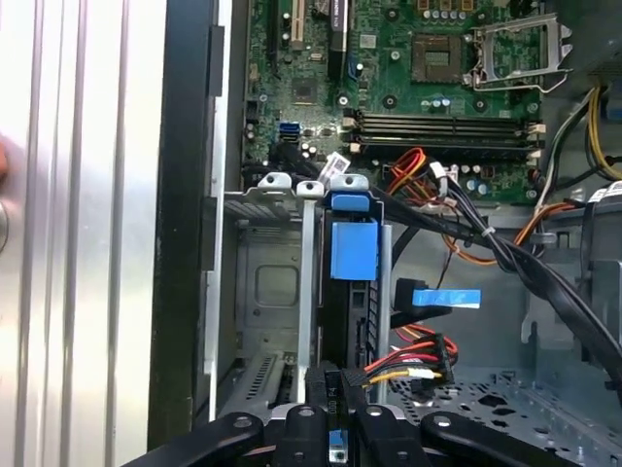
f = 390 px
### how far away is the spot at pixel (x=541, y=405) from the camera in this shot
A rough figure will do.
Looks like 10 inches.

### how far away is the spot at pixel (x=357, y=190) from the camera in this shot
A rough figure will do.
Looks like 7 inches.

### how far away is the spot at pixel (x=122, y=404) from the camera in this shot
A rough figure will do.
Looks like 13 inches.

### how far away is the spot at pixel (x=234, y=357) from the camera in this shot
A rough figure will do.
Looks like 12 inches.

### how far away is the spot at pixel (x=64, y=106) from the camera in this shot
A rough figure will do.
Looks like 13 inches.

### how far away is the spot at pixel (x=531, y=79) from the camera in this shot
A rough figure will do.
Looks like 12 inches.

